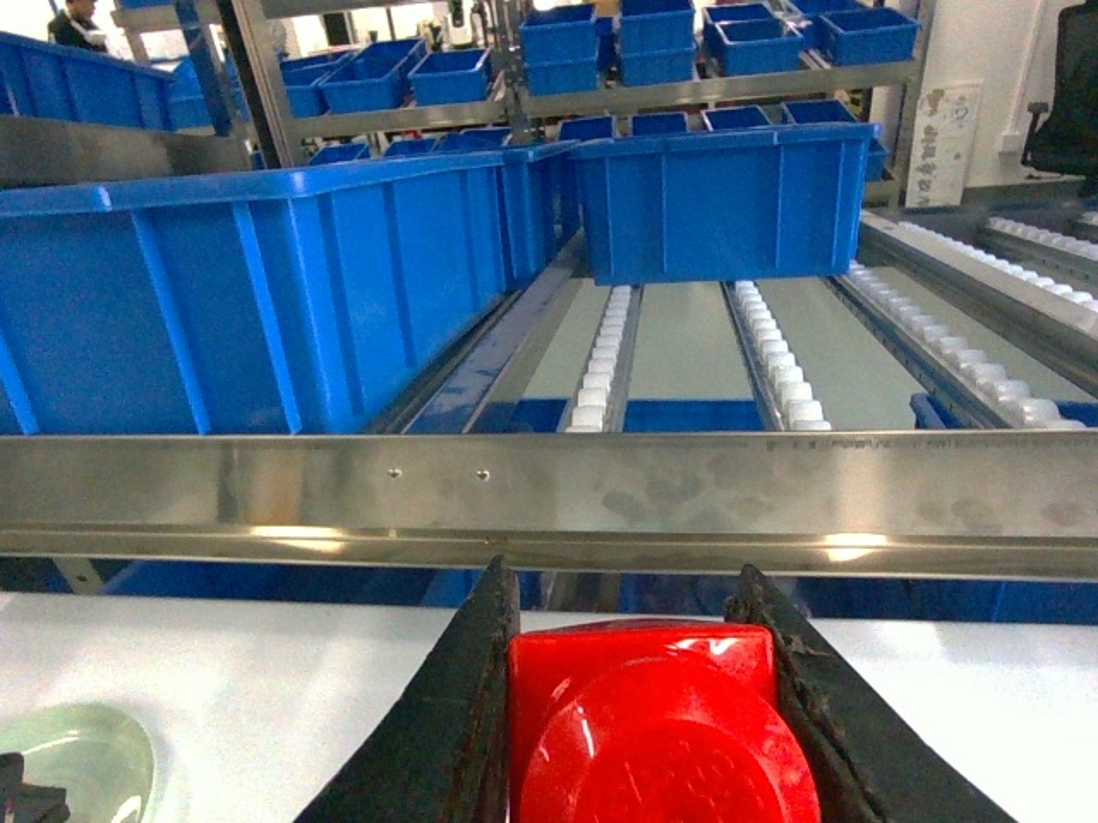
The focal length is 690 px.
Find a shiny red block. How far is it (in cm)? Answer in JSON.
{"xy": [645, 720], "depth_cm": 6.7}
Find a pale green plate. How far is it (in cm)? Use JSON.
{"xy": [90, 750], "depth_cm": 45.2}
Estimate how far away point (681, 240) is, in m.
0.817
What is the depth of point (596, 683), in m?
0.073
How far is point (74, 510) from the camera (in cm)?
47.8
